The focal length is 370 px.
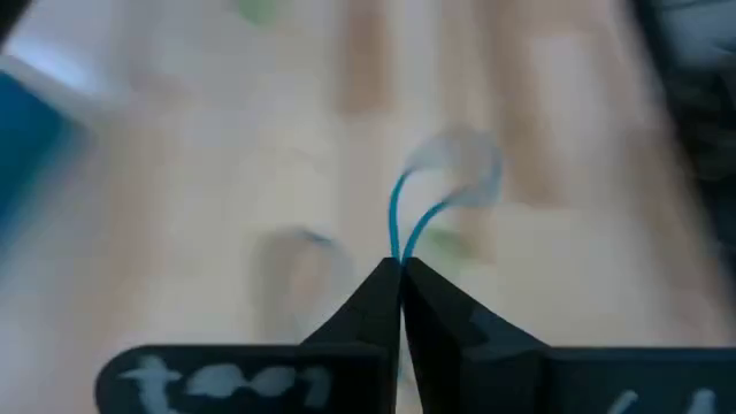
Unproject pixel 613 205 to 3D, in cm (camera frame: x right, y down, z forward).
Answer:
(11.9, -0.3, 18.1)

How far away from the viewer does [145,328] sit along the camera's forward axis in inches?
8.81

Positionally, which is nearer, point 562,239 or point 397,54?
point 562,239

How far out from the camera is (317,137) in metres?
0.239

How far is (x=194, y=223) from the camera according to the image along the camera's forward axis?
9.46 inches

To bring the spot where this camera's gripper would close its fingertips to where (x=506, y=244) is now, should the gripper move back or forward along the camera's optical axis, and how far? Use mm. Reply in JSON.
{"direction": "forward", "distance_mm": 79}

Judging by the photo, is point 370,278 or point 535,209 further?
point 535,209

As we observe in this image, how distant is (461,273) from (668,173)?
0.112m

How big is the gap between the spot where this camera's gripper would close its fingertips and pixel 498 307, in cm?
9.1

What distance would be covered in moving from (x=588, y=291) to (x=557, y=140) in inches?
3.14

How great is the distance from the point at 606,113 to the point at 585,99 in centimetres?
1.3

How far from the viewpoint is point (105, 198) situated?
0.877 ft

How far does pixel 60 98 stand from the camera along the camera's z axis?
319 mm

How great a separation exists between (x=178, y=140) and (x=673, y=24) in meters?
0.317

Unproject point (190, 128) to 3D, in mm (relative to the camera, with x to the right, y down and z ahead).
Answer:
(-131, -60, 269)

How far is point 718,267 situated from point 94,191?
37.5 centimetres

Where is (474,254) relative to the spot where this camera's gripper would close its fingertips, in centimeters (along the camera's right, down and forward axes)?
(4.3, 0.3, 8.1)

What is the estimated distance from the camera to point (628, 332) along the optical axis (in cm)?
16.3

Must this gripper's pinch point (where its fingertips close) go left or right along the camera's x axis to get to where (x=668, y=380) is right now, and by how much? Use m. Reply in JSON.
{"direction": "right", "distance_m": 0.020}

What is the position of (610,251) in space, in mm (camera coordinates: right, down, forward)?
(114, 19, 175)

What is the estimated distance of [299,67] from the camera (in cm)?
26.2

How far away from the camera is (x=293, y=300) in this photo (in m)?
0.206

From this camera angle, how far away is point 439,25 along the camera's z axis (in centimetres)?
24.4

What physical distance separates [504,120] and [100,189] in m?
0.284

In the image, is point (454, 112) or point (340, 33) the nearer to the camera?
point (454, 112)

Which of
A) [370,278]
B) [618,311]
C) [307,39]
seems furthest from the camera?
[307,39]

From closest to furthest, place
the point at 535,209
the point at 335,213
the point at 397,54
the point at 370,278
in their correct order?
the point at 370,278
the point at 535,209
the point at 335,213
the point at 397,54
